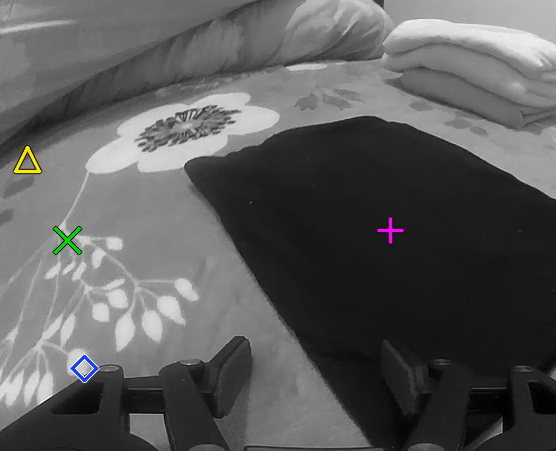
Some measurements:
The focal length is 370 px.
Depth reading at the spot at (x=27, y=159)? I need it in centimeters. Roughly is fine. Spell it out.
Forty-six centimetres
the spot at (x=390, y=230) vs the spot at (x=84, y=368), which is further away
The spot at (x=390, y=230)
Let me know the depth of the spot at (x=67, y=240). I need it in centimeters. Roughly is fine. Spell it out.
Twenty-seven centimetres
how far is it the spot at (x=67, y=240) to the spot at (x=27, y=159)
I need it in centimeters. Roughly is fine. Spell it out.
Thirty centimetres
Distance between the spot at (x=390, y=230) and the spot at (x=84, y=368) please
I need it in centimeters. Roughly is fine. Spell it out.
Nineteen centimetres
